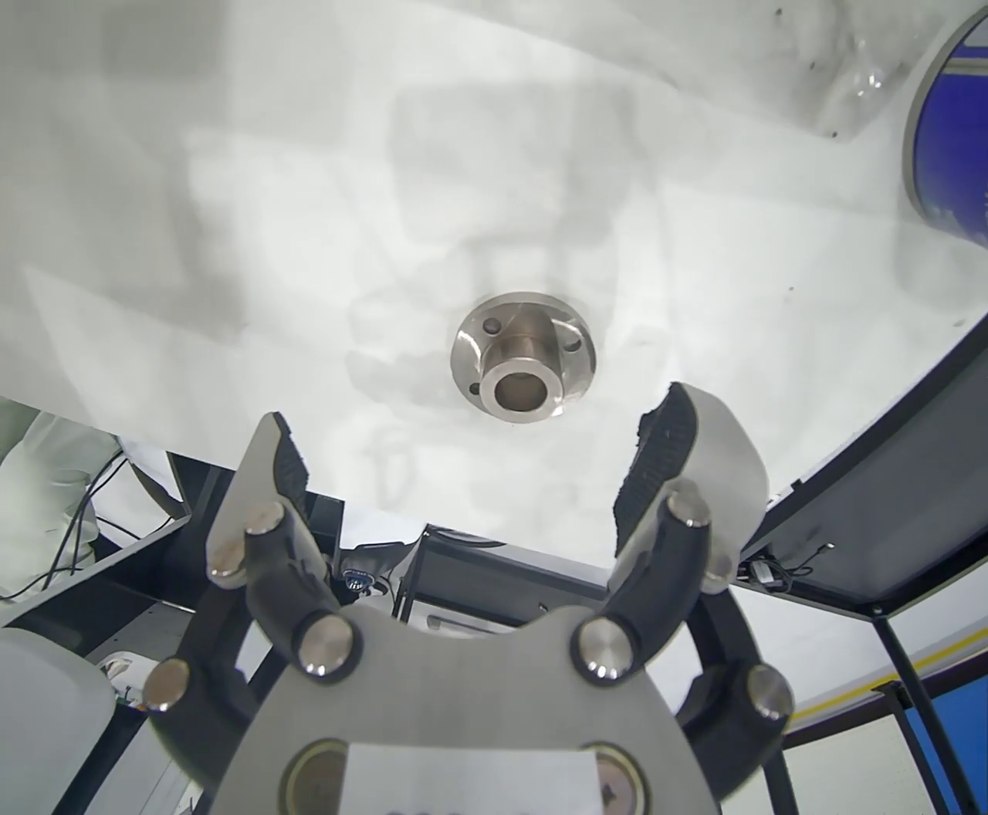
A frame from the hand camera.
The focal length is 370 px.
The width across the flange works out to 6 cm.
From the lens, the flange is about 13 cm away.
